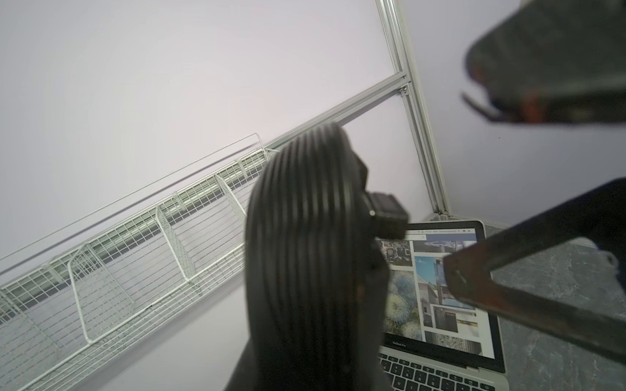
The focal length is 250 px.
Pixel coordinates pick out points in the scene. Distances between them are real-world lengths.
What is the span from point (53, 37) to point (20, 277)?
34.7cm

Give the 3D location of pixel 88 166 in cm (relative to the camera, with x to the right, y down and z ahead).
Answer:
(-37.1, -4.6, 38.8)

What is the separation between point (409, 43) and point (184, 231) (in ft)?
2.304

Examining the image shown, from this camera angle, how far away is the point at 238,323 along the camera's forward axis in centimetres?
55.9

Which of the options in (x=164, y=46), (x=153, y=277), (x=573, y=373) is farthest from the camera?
(x=153, y=277)

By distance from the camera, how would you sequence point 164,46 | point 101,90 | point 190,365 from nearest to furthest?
point 101,90 < point 164,46 < point 190,365

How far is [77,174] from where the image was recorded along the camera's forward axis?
1.253 ft

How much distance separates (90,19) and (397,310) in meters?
0.689

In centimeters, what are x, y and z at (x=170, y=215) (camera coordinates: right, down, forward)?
(-26.6, 3.5, 44.9)

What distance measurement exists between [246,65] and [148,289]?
44.9 centimetres

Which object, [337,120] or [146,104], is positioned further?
[337,120]

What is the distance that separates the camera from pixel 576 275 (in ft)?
1.508

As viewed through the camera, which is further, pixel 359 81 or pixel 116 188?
pixel 359 81

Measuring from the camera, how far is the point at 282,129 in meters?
0.543

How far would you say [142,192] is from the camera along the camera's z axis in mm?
422

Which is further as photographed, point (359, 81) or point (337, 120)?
point (359, 81)

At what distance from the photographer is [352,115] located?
63.6 centimetres

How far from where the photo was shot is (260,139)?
1.705 ft

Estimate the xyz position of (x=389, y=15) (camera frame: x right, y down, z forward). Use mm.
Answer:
(198, -441, 640)

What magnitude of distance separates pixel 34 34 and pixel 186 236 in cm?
36.8

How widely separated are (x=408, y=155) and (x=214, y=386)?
0.737 metres

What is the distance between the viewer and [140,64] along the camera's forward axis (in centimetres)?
40.6

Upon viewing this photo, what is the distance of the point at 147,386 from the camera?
48.2 centimetres
